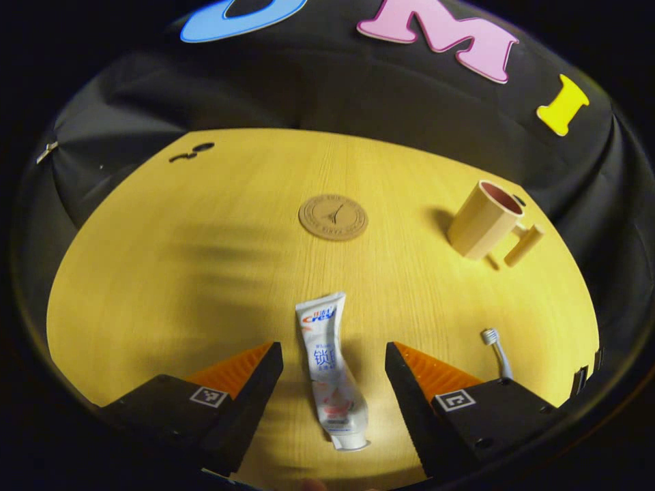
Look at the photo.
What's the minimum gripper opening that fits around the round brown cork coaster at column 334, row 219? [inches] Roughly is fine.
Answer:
Maybe 4 in.
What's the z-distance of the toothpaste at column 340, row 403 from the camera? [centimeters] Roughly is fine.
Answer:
The camera is 14 cm from the toothpaste at column 340, row 403.
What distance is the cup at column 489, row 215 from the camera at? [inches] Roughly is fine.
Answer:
The camera is 9 in from the cup at column 489, row 215.
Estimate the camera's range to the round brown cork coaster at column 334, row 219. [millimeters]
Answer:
Depth: 285 mm.
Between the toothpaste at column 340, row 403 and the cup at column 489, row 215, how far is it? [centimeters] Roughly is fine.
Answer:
Looks like 28 cm.
